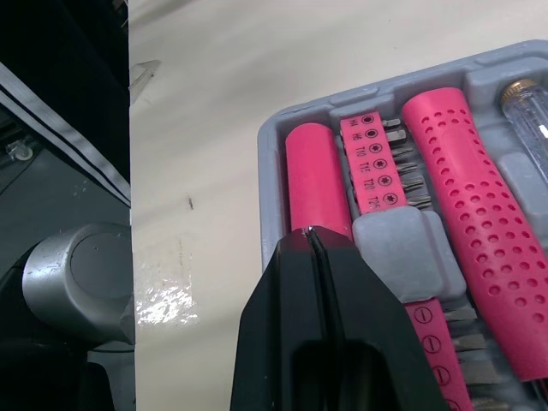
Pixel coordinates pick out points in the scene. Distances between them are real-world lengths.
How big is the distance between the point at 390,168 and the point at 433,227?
27mm

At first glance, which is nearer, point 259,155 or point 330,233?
point 330,233

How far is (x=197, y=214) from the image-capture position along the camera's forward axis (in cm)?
16.7

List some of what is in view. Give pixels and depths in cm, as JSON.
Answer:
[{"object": "smooth pink handle", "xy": [314, 175], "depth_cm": 12.6}]

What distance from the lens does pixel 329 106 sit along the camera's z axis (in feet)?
0.476

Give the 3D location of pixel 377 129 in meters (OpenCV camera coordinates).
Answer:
(0.042, -0.032, 0.138)

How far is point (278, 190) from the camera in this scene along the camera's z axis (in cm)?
12.9

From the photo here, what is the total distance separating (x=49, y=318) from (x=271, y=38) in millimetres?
262

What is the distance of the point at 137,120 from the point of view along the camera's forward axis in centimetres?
22.3

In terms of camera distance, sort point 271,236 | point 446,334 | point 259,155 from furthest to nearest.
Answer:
point 259,155, point 271,236, point 446,334

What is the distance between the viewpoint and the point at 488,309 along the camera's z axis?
9.6 centimetres

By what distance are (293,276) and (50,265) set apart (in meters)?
0.261

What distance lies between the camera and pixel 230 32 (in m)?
0.252

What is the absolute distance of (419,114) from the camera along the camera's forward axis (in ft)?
0.435

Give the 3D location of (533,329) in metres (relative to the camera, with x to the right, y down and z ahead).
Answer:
(0.068, 0.032, 0.088)

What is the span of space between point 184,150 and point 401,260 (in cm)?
13.8

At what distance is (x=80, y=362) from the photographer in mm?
256

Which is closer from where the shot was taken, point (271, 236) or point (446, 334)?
point (446, 334)
